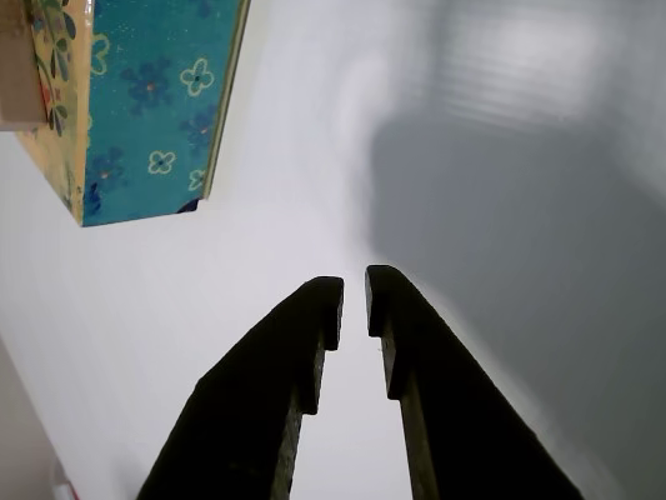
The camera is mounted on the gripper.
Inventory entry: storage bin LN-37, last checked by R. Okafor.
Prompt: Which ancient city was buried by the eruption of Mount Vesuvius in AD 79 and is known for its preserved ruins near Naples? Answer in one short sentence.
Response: Pompeii was buried by the eruption of Mount Vesuvius in AD 79.

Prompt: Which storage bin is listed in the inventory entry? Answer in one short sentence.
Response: The storage bin listed is LN-37.

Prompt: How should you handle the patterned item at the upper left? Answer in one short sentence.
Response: Grip it gently by its sides so its decorated surface isn't scratched or dented.

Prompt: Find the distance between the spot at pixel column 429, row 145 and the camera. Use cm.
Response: 15.7cm

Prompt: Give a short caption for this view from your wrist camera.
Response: Gripper above a white surface near a floral box

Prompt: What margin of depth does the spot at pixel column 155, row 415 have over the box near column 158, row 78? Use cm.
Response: 10.5cm

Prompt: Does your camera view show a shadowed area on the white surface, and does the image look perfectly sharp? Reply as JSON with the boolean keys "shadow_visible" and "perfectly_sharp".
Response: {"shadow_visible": true, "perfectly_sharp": false}

